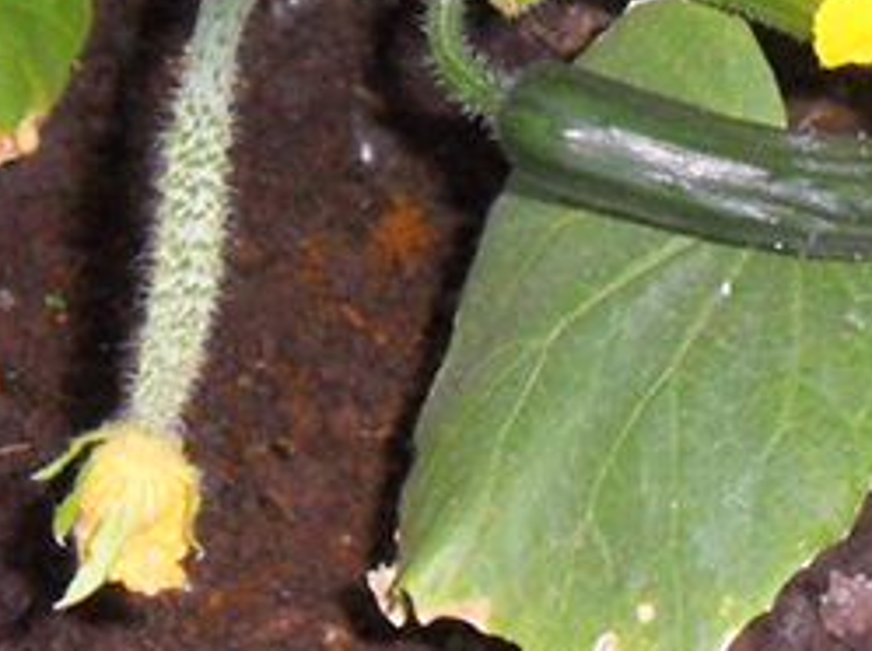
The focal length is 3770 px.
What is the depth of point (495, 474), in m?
0.755
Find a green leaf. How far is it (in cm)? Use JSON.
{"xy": [649, 400], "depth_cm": 75.4}
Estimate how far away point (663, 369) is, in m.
0.756
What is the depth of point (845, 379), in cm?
74.8
